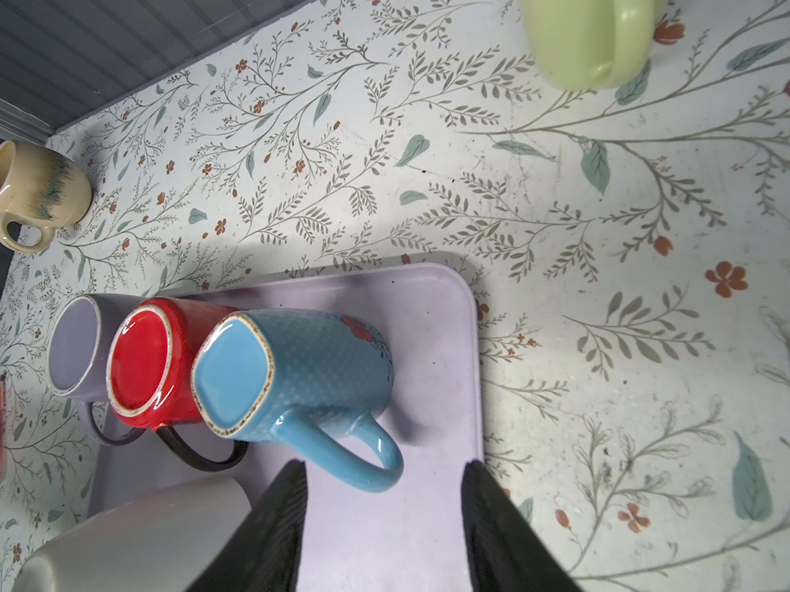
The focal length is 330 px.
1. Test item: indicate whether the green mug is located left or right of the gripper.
With respect to the fingers, the green mug is located on the right.
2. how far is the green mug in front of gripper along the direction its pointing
In the gripper's forward direction, the gap from the tips to the green mug measures 15.3 cm.
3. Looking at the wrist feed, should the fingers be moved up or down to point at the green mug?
Pointing the TCP at the green mug means moving it in the image up.
